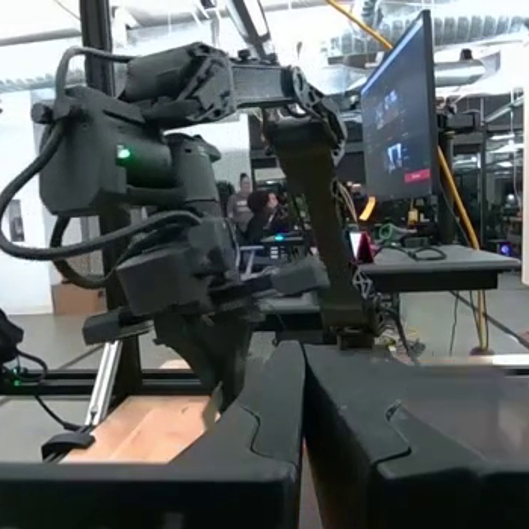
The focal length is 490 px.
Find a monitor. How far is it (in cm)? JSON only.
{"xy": [399, 88], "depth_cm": 116.2}
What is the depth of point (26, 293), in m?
5.239
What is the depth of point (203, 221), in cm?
34.4
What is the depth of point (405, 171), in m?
1.176
